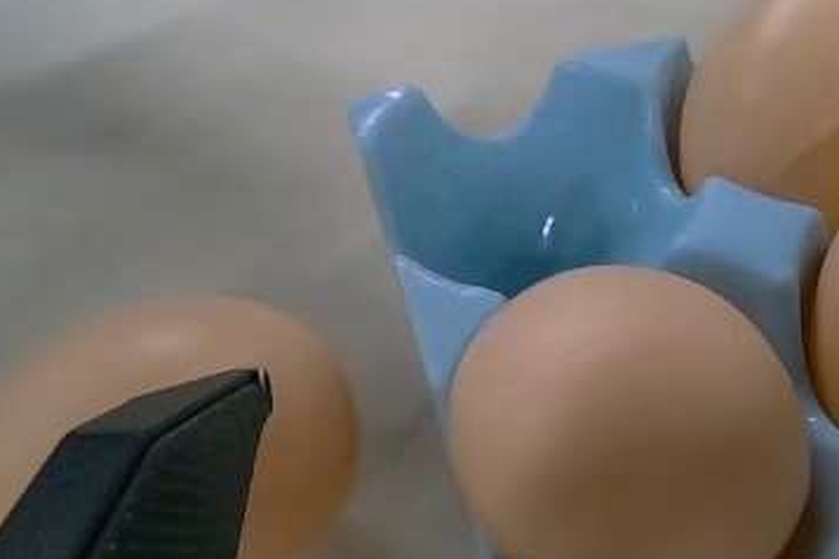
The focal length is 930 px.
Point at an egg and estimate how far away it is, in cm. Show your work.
Location: (631, 452)
Edges: (469, 506), (790, 378)
Apparent span = √((790 − 469)² + (506 − 378)²) = 346 px
True span ≈ 3.7 cm
Depth = focal length × true span / apparent span = 930 × 3.7 / 346 = 9.9 cm
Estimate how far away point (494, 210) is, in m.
0.147
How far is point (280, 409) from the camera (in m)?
0.113
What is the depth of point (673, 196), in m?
0.142
